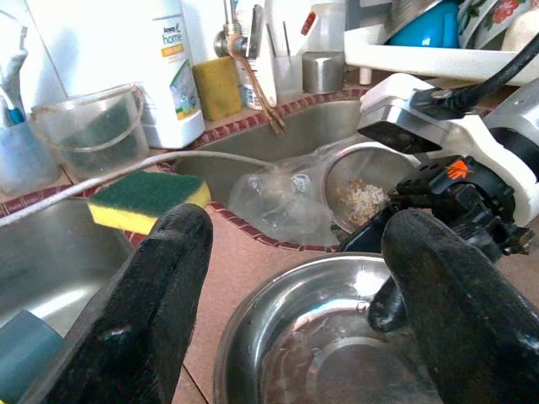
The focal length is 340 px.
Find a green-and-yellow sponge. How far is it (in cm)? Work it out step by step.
Location: (133, 202)
Endpoints: (98, 223), (195, 177)
Apparent span = √((195 − 98)² + (223 − 177)²) = 107 px
Physical span ≈ 10.1 cm
Depth = focal length × physical span ÷ apparent span = 340 × 10.1 ÷ 107 = 32.1 cm
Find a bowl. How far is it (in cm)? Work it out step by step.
Location: (364, 164)
Endpoints: (336, 153), (383, 197)
Apparent span = √((383 − 336)² + (197 − 153)²) = 64 px
Physical span ≈ 10.8 cm
Depth = focal length × physical span ÷ apparent span = 340 × 10.8 ÷ 64 = 57.4 cm
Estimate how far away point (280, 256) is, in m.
0.261
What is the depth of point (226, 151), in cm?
52.4
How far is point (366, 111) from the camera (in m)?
0.206
